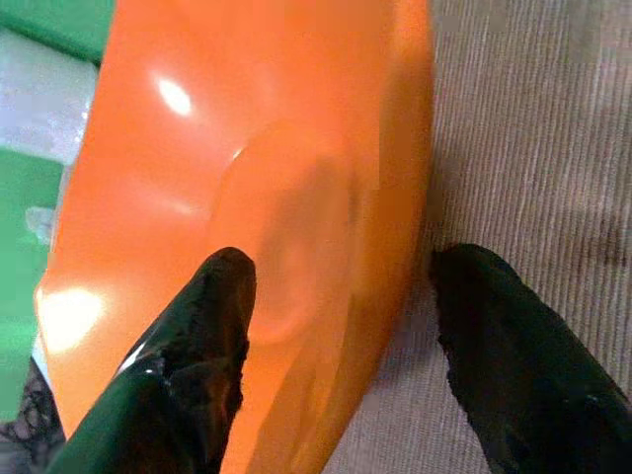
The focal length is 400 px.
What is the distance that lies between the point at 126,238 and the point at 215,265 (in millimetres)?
138

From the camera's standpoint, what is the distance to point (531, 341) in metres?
0.07

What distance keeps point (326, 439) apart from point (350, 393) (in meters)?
0.01

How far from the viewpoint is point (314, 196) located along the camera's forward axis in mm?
150

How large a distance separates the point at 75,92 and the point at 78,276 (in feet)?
0.84

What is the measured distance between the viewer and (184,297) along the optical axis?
76 mm

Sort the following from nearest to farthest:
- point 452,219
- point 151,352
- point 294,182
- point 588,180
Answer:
point 151,352, point 588,180, point 452,219, point 294,182

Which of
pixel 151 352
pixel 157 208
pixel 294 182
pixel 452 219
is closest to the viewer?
pixel 151 352

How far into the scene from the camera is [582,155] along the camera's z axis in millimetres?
85

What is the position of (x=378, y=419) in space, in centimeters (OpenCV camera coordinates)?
(1.7, 4.9, 10.6)

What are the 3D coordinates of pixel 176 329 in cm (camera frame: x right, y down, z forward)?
(-2.4, 1.6, 6.7)

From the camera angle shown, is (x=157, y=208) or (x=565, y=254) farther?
(x=157, y=208)

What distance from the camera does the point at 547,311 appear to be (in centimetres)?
7.4

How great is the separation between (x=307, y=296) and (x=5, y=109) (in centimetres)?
35.8

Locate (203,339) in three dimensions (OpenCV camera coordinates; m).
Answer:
(-0.019, 0.018, 0.066)

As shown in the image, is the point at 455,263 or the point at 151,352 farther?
the point at 455,263

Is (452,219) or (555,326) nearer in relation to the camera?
(555,326)

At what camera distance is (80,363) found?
18.9 cm

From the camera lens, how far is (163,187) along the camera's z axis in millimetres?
203

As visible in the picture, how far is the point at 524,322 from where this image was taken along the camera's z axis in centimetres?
7.1

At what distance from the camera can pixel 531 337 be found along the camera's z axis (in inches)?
2.69

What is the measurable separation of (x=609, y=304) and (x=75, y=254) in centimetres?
21.6

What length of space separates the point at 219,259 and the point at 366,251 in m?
0.04
